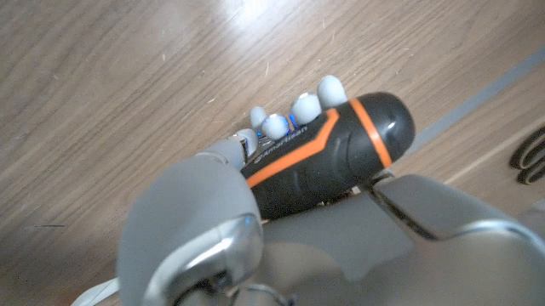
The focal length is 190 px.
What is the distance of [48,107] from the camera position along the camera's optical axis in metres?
0.17

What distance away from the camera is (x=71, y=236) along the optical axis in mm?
220

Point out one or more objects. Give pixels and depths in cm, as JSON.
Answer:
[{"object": "screwdriver", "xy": [328, 157], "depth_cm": 7.9}]

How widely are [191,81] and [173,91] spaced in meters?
0.02

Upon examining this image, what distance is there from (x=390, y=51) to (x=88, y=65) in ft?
0.96

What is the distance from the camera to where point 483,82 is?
0.24 meters

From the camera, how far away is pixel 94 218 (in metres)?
0.22

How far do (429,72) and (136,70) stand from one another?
31.2cm

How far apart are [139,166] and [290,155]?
7.47 inches

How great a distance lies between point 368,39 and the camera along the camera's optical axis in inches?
7.73

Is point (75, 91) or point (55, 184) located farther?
point (55, 184)

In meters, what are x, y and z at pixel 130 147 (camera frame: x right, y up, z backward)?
(-0.142, 0.010, -0.195)

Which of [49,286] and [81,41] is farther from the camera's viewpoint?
[49,286]

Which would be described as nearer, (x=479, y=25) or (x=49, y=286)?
(x=479, y=25)

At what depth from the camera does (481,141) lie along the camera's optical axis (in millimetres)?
271

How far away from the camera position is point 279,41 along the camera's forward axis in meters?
0.18

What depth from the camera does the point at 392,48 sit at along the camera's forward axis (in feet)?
0.67

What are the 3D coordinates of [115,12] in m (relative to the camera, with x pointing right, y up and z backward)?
(-0.126, 0.110, -0.156)
